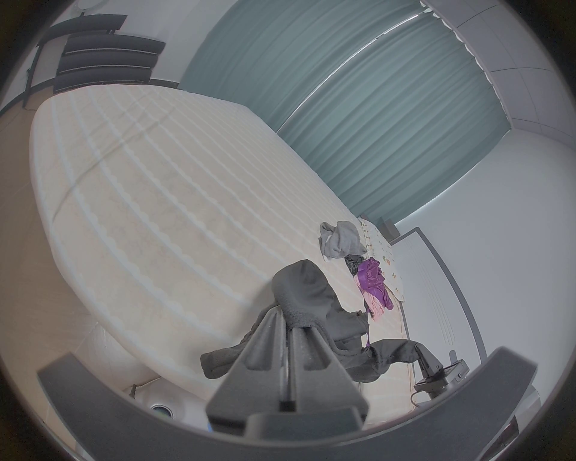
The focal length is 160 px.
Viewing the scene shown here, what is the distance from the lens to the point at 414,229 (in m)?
1.31

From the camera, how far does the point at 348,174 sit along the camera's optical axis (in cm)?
155.5

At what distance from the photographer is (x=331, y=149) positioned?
4.801ft

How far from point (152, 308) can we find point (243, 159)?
1.829ft

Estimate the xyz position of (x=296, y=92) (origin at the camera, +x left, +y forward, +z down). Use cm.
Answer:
(-9.1, 123.1, -137.2)

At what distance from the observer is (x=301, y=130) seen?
4.723ft

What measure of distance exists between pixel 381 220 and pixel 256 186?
1739mm

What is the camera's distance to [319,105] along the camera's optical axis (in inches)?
49.51

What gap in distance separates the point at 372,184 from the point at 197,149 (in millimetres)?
1670

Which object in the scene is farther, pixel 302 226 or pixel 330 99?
pixel 330 99

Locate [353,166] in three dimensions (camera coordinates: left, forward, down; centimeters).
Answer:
(-70.3, 149.4, -66.7)

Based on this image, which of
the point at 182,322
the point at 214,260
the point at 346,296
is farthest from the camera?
the point at 346,296

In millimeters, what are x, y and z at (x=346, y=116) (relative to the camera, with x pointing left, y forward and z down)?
(-582, 1247, -1103)

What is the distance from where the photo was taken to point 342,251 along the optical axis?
2.090ft

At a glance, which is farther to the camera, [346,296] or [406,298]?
[406,298]

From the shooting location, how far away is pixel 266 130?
3.546 feet

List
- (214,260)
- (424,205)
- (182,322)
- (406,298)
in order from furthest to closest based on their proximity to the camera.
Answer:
(424,205) > (406,298) > (214,260) > (182,322)

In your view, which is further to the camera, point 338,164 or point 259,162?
point 338,164

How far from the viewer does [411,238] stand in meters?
1.27

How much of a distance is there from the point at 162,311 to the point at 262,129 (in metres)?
1.20

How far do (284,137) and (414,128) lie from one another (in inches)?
53.37

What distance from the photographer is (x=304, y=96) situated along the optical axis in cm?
124.1

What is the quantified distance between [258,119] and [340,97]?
0.83m
